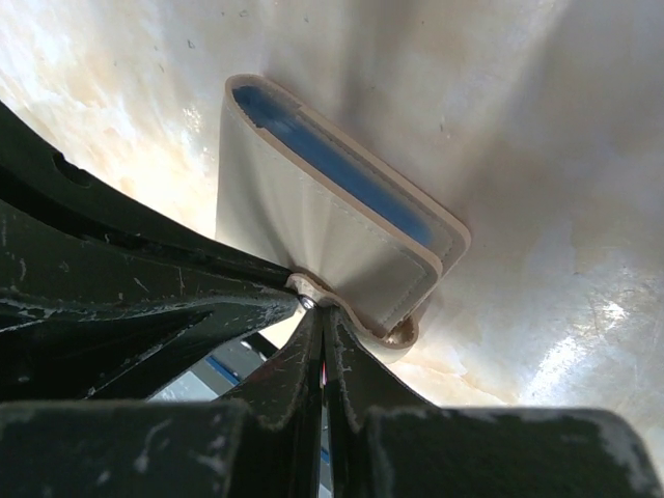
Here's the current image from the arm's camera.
- Would point (188, 46) be more than 200 millimetres from the camera in this shot? Format: JSON
- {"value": false}
- i need the depth for point (166, 329)
Answer in millimetres. Roughly is fine. Format: JSON
- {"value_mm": 121}
- For this image, determine the depth of point (80, 191). Answer in millimetres. Roughly is fine. Format: JSON
- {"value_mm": 96}
- Is point (164, 54) less than 300 millimetres away from where the picture was taken? Format: JSON
- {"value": true}
- Find the real distance, not the image one, between point (448, 206) and point (221, 181). Answer in millimetres. Roughly is fine. Format: JSON
- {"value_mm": 72}
